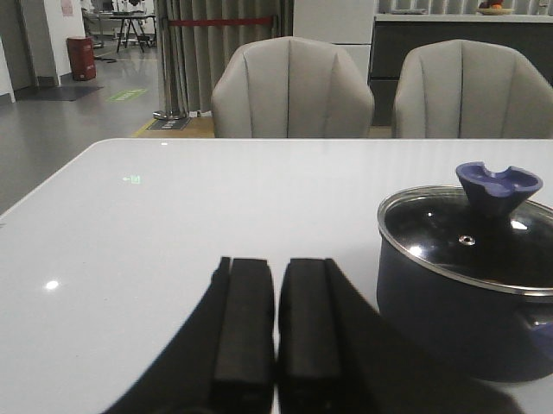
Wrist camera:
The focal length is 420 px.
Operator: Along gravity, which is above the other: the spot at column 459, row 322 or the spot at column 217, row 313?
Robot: The spot at column 217, row 313.
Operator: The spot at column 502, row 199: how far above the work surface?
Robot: Roughly 5.2 in.
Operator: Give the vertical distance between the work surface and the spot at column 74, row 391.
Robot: Roughly 0.0 in.
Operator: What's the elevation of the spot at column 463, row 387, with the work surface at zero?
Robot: Roughly 8.2 in.
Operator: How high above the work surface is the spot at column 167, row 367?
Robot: Roughly 8.1 in.
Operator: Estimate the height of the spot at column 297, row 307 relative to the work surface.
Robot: Roughly 7.9 in.
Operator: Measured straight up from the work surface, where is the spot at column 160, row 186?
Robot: Roughly 0.0 in.
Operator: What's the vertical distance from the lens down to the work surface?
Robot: Roughly 10.3 in.
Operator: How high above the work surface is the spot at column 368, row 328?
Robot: Roughly 8.1 in.
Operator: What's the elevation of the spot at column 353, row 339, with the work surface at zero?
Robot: Roughly 8.1 in.
